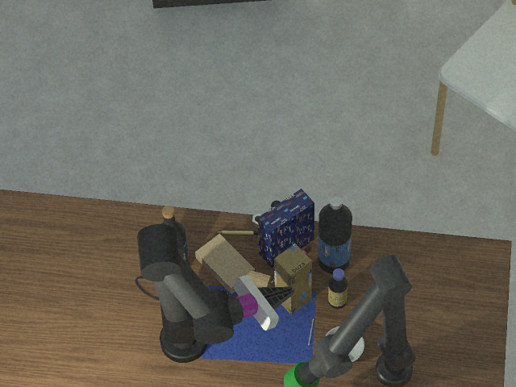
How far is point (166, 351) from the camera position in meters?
4.124

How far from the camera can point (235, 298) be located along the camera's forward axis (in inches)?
152.46

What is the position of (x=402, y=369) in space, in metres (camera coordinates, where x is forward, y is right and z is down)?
(4.055, 0.376, 0.458)

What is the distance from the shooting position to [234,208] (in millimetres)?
5268

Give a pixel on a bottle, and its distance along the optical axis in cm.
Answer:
[338,289], 412.1 cm

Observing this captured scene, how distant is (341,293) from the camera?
414.2 cm

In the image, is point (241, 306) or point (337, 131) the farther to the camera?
point (337, 131)

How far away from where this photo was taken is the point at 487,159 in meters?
5.346

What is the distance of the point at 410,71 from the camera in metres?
5.548

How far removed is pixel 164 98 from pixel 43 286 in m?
1.396

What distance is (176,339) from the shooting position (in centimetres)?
403.9

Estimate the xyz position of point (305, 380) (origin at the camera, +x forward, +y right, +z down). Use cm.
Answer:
(383.2, 11.8, 46.1)

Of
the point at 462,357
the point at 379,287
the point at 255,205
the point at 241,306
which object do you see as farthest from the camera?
the point at 255,205

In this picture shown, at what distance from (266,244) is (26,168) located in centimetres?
144.4

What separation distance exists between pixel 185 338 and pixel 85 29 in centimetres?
196.0

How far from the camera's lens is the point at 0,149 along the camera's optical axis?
17.769 feet

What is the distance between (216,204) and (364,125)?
23.67 inches

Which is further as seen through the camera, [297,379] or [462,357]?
[462,357]
